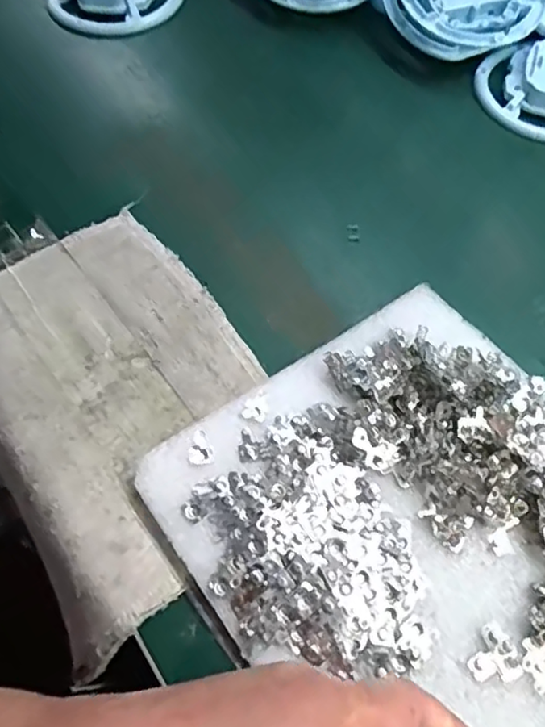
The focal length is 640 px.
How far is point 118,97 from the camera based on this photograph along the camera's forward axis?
0.525m

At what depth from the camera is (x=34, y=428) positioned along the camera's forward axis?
1.051ft

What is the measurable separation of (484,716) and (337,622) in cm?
6.6

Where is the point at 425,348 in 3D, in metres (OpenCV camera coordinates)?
(0.076, -0.008, 0.317)

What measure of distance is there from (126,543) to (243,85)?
0.428m

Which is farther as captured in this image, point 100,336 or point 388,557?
point 100,336

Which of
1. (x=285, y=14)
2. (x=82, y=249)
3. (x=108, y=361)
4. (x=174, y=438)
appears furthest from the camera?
(x=285, y=14)

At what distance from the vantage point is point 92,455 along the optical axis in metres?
0.310

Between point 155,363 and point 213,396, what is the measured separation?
3.5cm

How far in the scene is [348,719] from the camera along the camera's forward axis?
0.680 ft

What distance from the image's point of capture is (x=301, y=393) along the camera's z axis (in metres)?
0.314

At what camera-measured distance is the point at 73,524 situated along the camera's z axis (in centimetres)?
29.5

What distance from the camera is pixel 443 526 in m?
0.287

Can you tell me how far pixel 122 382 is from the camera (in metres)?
0.329

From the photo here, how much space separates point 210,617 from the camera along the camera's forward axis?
0.276m

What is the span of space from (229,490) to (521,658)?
0.452ft

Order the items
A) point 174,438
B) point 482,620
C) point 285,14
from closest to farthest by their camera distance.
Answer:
point 482,620, point 174,438, point 285,14

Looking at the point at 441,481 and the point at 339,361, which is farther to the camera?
the point at 339,361

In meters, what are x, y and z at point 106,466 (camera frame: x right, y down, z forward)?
(-0.077, 0.048, 0.306)

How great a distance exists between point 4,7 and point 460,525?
539mm

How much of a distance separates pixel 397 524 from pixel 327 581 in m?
0.040

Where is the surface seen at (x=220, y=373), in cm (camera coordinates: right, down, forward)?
(-2.6, 0.5, 33.0)

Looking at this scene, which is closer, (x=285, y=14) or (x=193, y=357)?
(x=193, y=357)
